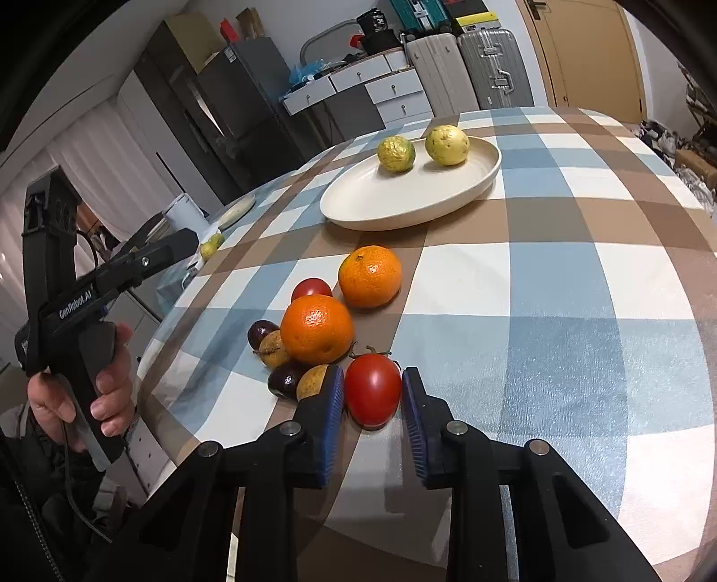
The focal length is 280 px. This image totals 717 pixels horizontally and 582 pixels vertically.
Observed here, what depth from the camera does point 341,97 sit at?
1.777 meters

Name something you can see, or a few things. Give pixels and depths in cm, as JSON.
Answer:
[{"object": "tomato", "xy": [372, 388], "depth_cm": 11.6}]

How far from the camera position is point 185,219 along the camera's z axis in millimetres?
921

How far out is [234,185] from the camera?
239.5 centimetres

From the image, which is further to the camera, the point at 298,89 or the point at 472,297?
the point at 298,89

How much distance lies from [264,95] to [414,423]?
2.302m

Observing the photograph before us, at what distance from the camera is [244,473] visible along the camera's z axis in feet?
0.206

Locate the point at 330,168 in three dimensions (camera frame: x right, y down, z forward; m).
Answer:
(-0.079, -0.274, 0.477)

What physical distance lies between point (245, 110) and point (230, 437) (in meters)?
2.388

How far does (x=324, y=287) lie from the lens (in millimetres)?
186

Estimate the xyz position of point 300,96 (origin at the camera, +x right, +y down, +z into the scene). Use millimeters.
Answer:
(-493, -1495, 1453)

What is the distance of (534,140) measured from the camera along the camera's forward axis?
268 mm

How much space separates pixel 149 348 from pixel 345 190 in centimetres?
37.5

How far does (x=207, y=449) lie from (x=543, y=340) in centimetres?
15.1

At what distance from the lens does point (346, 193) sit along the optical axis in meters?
0.312

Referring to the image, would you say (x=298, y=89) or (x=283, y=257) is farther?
(x=298, y=89)

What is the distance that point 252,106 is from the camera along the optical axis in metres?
1.557

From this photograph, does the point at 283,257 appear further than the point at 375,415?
Yes
